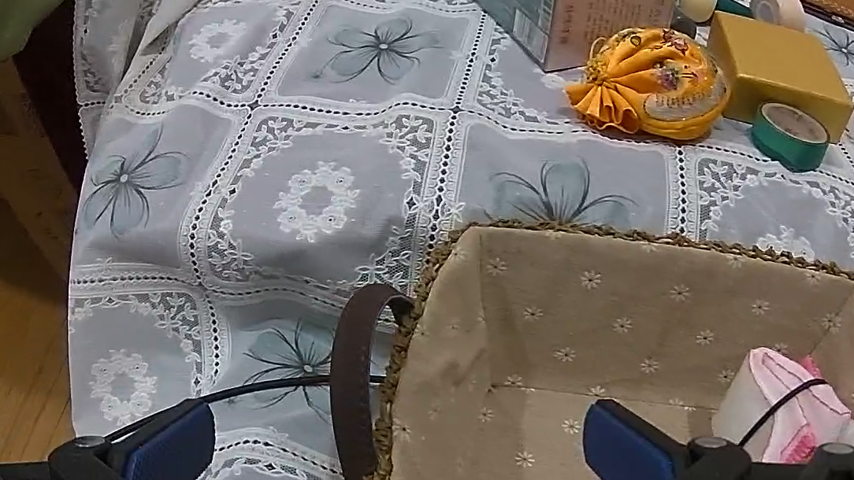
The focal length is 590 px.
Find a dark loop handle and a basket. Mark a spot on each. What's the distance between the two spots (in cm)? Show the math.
Dark loop handle: at (354, 333), depth: about 18.7 cm
Basket: at (525, 322), depth: about 28.7 cm
Gap in the image plane: about 7.7 cm
Depth gap = 28.7 - 18.7 = 10.0 cm
Straight-line distance = sqrt(gap in the image plane^2 + depth gap^2) = sqrt(7.7^2 + 10.0^2) = 12.6 cm
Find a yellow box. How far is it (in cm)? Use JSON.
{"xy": [766, 63], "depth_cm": 29.5}
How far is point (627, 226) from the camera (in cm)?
26.9
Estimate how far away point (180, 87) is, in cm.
36.4
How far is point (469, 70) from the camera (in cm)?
34.7
